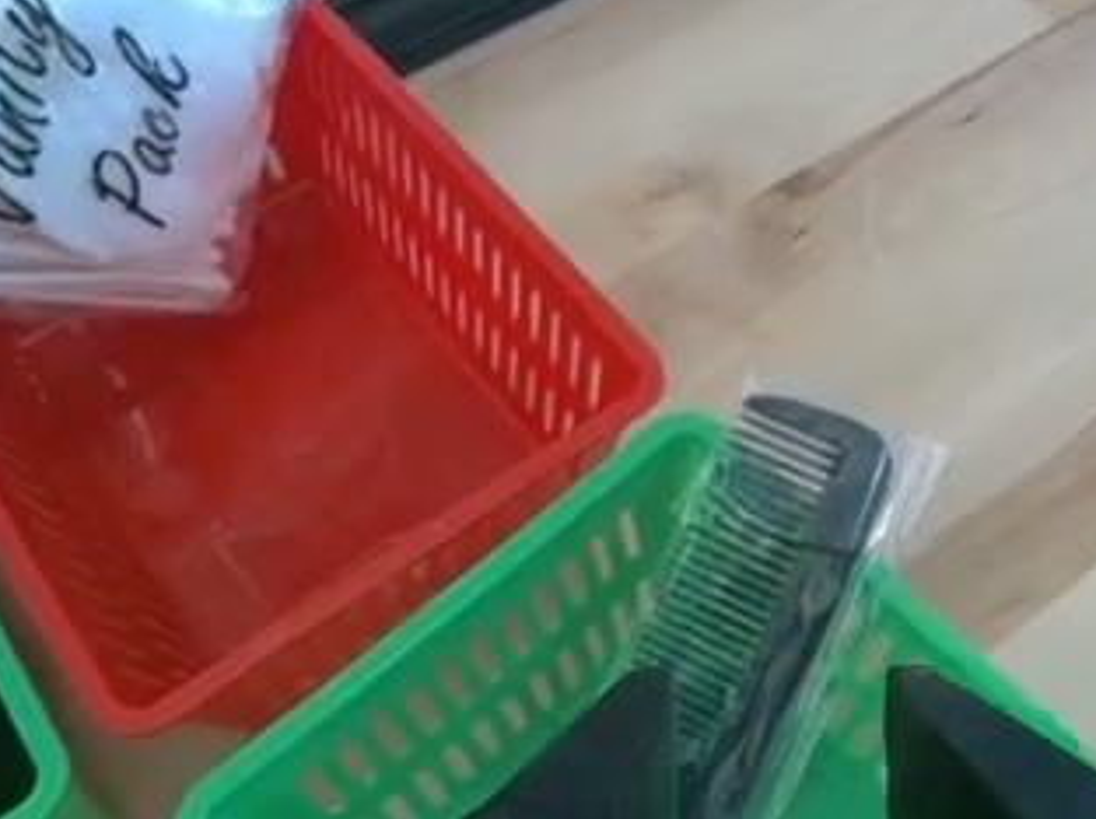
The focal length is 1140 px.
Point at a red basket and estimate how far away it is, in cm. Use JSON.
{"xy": [239, 477], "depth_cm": 26.2}
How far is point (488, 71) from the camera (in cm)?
32.7
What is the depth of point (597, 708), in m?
0.094
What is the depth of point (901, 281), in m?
0.296
